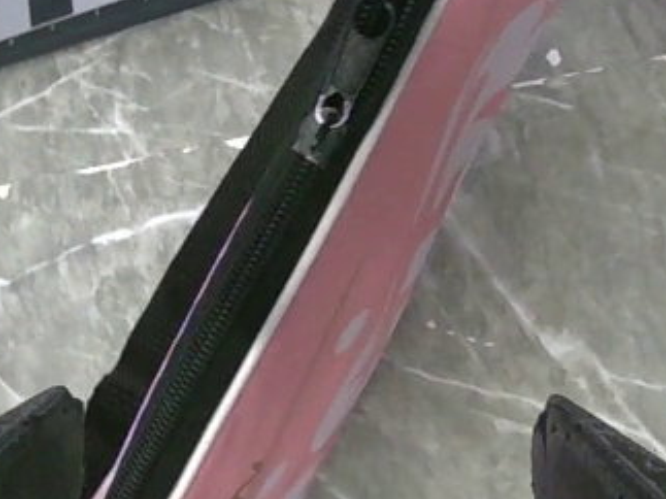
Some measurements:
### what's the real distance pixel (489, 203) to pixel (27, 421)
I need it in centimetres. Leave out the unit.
29.4

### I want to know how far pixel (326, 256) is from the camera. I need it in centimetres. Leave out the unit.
20.4

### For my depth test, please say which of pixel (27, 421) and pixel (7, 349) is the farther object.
pixel (7, 349)

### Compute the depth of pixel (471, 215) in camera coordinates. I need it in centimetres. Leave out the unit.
39.8

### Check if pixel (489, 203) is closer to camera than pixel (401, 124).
no

